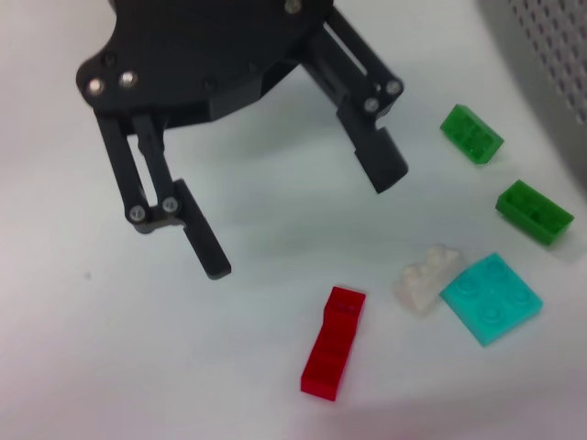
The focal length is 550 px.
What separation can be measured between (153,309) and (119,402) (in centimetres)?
4.5

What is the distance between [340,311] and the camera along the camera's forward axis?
0.25 m

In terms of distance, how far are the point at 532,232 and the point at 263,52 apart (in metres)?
0.17

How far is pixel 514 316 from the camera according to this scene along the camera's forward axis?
0.787 ft

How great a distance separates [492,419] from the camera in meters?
0.23

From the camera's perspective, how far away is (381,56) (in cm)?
35.3

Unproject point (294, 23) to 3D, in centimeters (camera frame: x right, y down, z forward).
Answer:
(-0.1, -6.0, 16.7)

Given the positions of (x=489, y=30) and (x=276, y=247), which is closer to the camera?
(x=276, y=247)

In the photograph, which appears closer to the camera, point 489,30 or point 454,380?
point 454,380

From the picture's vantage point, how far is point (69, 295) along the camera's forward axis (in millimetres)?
275

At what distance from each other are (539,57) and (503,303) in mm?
128

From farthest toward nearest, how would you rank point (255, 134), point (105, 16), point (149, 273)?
point (105, 16), point (255, 134), point (149, 273)

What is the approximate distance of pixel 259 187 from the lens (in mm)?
304

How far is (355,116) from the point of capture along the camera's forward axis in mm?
184

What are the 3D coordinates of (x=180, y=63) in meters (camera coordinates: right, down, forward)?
(-0.035, -0.047, 0.166)

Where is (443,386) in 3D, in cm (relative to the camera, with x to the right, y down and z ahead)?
(6.0, 6.8, 23.4)

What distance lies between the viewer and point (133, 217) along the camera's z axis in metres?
0.18

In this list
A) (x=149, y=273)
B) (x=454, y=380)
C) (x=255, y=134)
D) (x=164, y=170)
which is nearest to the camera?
(x=164, y=170)

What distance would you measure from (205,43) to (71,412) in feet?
0.55

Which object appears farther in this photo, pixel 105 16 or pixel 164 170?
pixel 105 16

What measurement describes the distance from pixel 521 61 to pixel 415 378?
0.589 ft

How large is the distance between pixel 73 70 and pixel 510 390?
12.86 inches

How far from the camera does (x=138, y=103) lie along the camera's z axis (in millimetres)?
167
